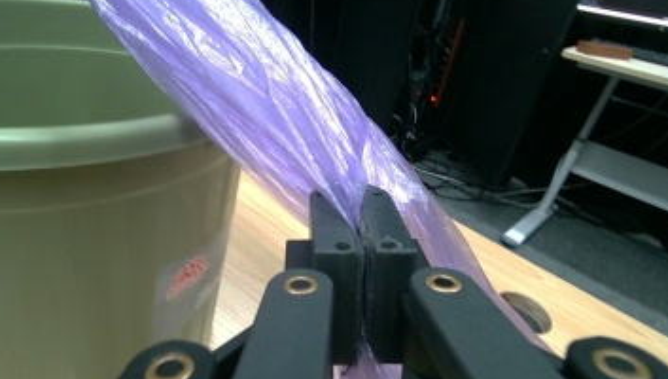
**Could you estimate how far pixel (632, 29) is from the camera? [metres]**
1.478 metres

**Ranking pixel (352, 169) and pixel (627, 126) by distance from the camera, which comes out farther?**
Pixel (627, 126)

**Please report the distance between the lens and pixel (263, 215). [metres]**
0.430 metres

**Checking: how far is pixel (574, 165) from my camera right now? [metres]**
1.734 metres

